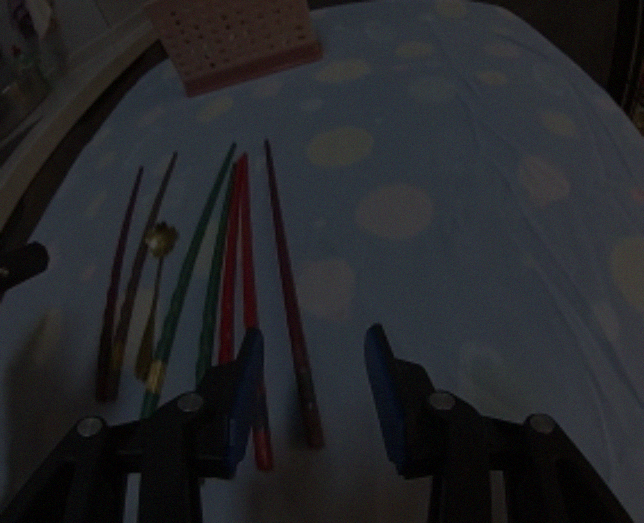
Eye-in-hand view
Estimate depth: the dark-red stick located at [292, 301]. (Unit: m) 0.190
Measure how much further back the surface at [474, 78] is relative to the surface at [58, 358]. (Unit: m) 0.073
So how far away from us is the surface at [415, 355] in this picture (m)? 0.159
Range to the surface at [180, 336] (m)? 0.194
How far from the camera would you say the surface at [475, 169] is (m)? 0.213
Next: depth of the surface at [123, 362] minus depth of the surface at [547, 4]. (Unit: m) -0.364
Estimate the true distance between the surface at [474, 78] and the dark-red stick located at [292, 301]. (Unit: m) 0.276
